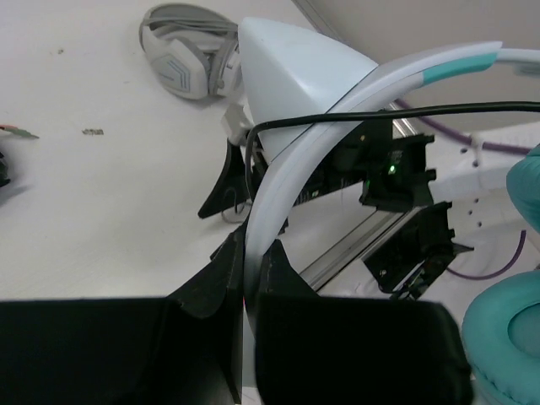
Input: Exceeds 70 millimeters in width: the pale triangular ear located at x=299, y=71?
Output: No
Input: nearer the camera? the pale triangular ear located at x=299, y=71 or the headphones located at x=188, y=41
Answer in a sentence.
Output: Between the headphones located at x=188, y=41 and the pale triangular ear located at x=299, y=71, the nearer to the camera turns out to be the pale triangular ear.
